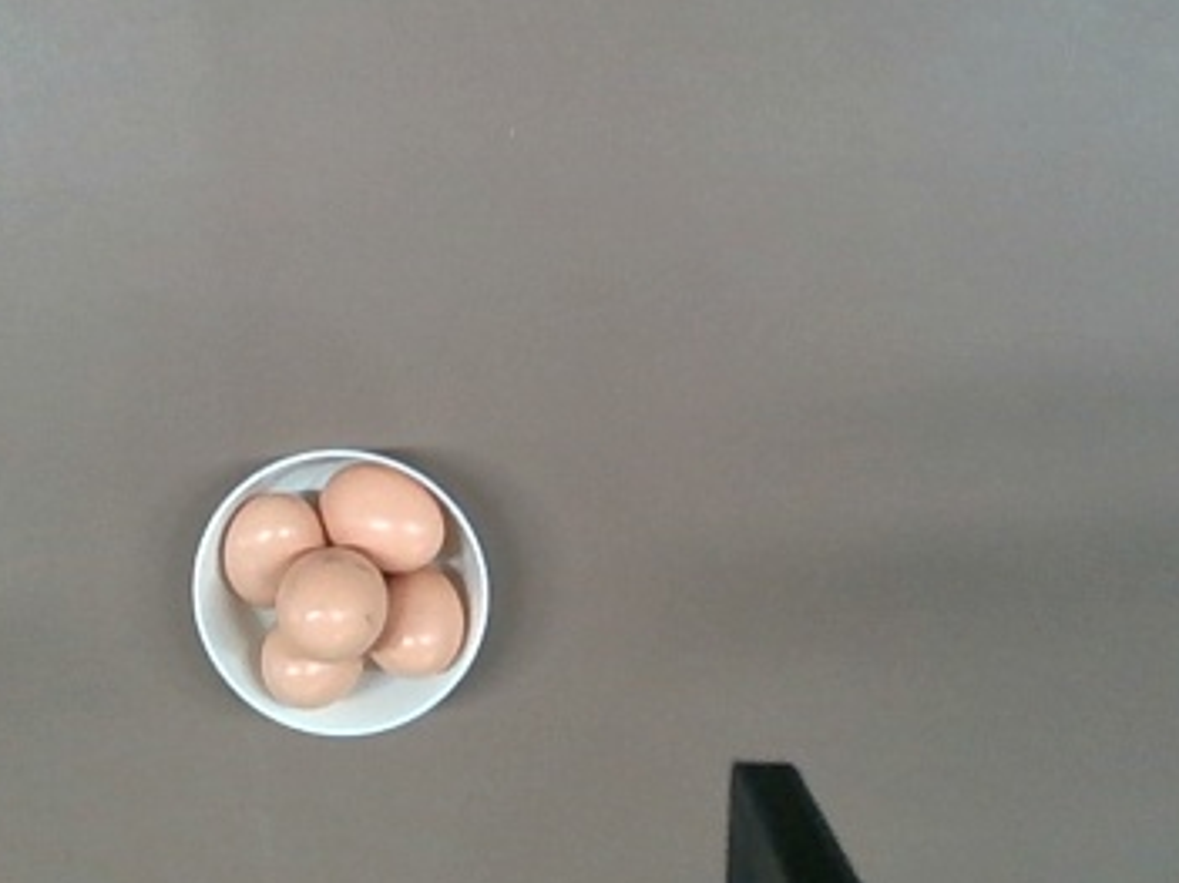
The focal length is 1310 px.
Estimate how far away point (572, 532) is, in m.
0.561
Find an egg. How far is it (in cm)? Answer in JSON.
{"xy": [381, 512], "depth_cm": 50.9}
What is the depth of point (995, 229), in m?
0.539
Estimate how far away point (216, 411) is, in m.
0.559
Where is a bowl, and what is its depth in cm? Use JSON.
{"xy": [387, 700], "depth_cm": 53.0}
